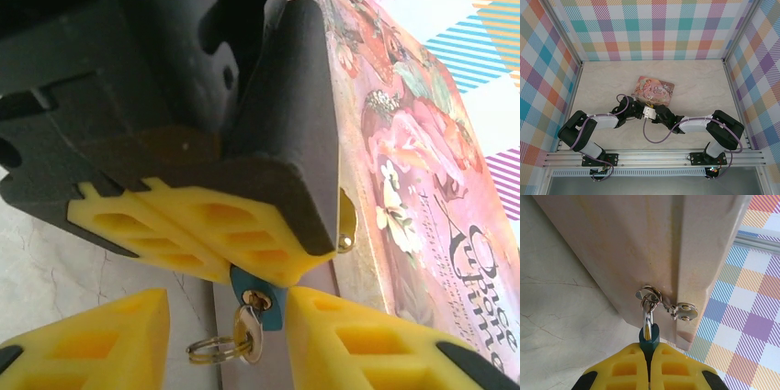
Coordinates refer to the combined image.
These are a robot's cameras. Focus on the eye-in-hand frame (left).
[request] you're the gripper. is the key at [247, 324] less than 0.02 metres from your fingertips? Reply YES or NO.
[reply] YES
